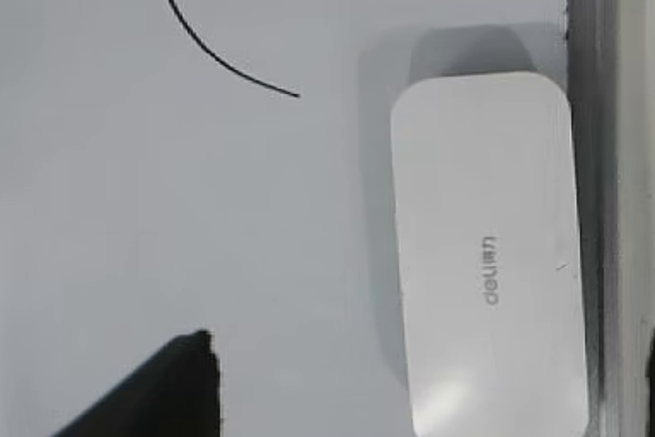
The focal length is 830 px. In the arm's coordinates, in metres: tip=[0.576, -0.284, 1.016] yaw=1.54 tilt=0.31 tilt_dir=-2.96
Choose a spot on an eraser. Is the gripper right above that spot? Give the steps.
Eraser: at (488, 263)
Going straight down, the gripper lands at: (451, 230)
Offset right in the picture ≈ 0.012 m
Offset up in the picture ≈ -0.011 m
Picture right, in the arm's axes = (cos(yaw), sin(yaw)) = (cos(1.54), sin(1.54)) = (0.031, 1.000)
Picture up, in the arm's axes = (-sin(yaw), cos(yaw)) = (-1.000, 0.031)
Move = offset right × picture right + offset up × picture up = 0.012 × (0.031, 1.000) + (-0.011) × (-1.000, 0.031) = (0.011, 0.012) m
New position = tip + move = (0.576, -0.284) + (0.011, 0.012) = (0.587, -0.272) m
Distance to move = √(0.011² + 0.012²) = 0.016 m
Lined up (within 0.02 m)? 0.016 < 0.02, so yes
